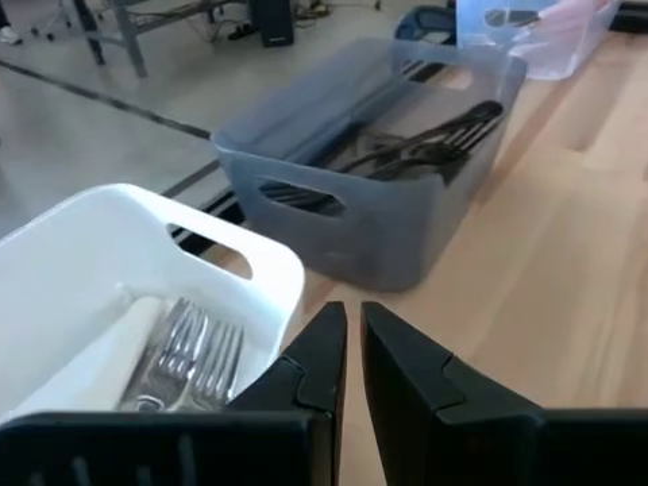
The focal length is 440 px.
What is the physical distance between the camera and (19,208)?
1975mm

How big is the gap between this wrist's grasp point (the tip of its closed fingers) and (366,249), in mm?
130

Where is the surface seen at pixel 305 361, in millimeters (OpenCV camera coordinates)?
(-3, 19, 72)

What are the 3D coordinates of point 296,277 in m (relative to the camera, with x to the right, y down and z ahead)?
(-0.011, 0.013, 0.170)

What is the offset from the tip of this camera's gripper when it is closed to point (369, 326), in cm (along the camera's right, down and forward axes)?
(0.2, -0.3, -1.9)

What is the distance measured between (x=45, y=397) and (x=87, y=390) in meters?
0.022

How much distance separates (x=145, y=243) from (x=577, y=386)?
0.231 metres

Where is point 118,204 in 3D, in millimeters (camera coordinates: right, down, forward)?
(-107, -20, 225)

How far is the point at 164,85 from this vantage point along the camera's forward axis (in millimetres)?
3043

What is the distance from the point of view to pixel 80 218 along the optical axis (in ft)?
0.714

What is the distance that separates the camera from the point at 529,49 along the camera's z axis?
18.38 inches

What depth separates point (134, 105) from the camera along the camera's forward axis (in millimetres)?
2808

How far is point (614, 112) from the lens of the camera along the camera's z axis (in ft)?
1.355

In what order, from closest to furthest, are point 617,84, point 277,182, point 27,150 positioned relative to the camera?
point 277,182 → point 617,84 → point 27,150

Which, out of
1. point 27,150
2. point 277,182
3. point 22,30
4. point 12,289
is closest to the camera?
point 12,289

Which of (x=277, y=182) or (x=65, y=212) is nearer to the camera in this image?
(x=65, y=212)

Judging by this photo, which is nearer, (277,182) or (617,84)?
(277,182)

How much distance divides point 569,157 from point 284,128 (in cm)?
23.4

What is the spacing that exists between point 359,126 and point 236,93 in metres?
2.636

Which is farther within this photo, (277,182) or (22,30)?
(22,30)

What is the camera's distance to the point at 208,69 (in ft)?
10.527

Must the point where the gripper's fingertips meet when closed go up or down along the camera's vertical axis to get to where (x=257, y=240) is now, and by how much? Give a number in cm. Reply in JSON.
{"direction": "up", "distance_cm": 2.1}

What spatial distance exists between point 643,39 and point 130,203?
634 millimetres

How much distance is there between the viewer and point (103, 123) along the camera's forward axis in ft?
8.682

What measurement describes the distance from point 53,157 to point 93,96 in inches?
33.68

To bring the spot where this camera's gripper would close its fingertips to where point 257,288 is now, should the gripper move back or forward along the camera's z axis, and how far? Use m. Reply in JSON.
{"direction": "forward", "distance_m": 0.094}

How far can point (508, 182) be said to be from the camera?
339 mm
